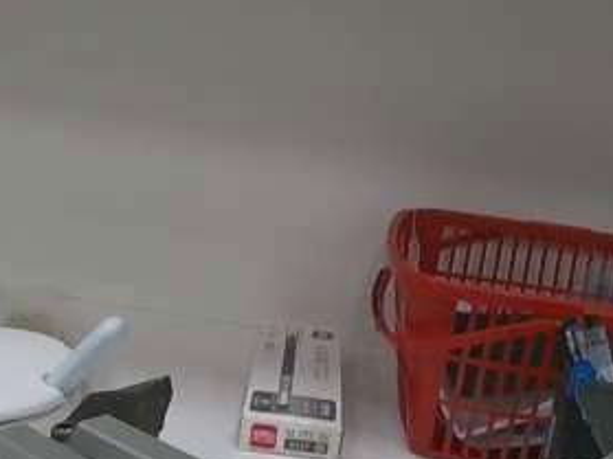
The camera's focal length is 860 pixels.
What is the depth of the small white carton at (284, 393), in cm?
51.6
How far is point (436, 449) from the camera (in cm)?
49.7
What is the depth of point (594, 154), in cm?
61.5
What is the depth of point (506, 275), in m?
0.625
